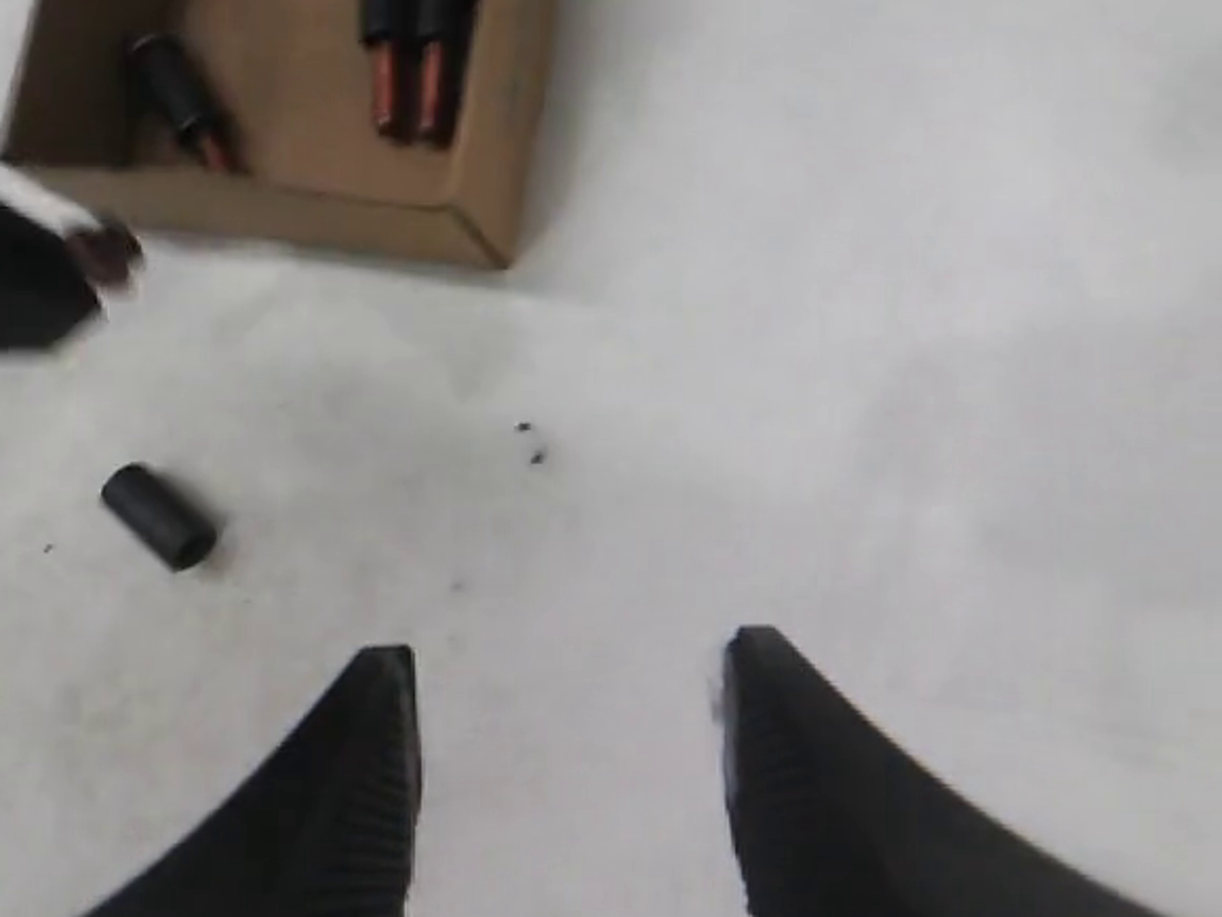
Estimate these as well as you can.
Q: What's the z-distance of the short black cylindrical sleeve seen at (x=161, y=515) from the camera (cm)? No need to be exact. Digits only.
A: 32
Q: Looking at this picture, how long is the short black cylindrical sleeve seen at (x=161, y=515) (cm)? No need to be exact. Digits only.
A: 4
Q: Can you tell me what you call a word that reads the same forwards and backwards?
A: A palindrome
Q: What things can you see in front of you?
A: I can see an open cardboard box holding black pieces with reddish copper-coloured ends, a loose black piece on a pale surface, a blurry dark object at the left edge, and my two gripper fingers.
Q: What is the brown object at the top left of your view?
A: It is an open cardboard box with some black and copper-coloured pieces inside.
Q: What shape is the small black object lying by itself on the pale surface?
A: It is a short cylinder, like a piece of tube.
